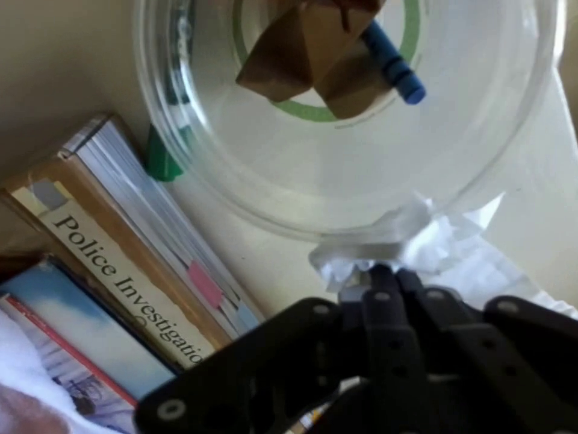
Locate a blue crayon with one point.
(394, 62)
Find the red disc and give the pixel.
I can't answer that: there isn't a red disc in the photo.
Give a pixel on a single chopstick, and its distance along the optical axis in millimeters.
This image doesn't seem to have a single chopstick in it.
